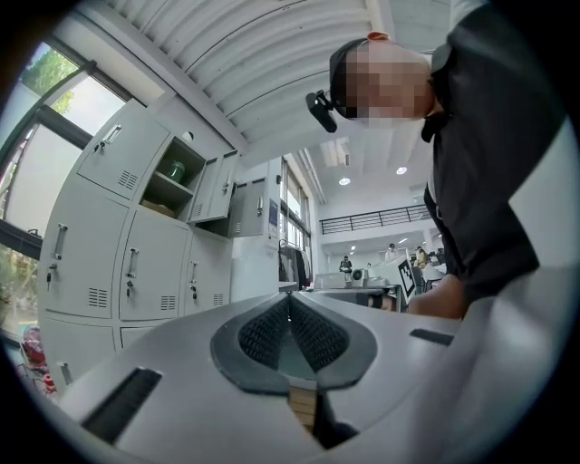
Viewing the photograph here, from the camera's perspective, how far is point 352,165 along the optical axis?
4776mm

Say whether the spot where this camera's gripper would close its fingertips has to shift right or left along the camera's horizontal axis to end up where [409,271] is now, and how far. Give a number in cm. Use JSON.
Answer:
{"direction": "right", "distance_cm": 19.4}

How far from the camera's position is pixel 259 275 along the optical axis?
103.8 centimetres

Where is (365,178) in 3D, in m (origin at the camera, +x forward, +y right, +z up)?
(5.542, 3.481, 2.267)

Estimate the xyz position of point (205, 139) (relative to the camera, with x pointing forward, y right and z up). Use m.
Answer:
(1.183, -0.900, 0.968)

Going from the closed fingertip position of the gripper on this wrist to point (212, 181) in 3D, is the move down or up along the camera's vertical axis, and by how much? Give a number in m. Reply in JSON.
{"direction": "up", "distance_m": 0.303}

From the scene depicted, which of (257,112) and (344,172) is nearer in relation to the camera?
(257,112)

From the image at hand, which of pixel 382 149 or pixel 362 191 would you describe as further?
pixel 362 191

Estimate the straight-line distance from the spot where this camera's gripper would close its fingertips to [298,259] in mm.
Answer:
2550

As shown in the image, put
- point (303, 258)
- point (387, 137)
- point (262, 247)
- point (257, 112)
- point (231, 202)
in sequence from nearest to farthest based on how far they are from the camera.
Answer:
point (231, 202) < point (257, 112) < point (262, 247) < point (303, 258) < point (387, 137)

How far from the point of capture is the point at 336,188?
6.14 meters

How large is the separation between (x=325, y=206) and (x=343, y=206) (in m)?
0.85

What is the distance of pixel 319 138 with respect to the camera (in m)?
1.41

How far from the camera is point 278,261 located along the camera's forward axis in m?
2.43

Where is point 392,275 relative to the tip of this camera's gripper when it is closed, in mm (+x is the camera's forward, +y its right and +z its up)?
(57, 144, -14)

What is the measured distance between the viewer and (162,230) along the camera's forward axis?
475mm

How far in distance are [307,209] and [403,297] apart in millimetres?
5787

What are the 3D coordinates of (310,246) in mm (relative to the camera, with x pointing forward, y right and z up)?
(5395, 857, -726)

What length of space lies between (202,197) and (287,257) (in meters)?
1.99

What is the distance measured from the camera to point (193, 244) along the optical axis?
61.6 cm

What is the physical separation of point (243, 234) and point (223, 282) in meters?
0.32

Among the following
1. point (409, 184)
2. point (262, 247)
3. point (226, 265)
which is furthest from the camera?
point (409, 184)

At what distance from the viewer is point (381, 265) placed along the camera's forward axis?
18.6 cm

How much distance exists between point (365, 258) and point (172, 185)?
7272mm

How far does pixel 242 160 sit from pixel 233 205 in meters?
1.12

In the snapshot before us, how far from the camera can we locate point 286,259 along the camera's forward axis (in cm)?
244.2
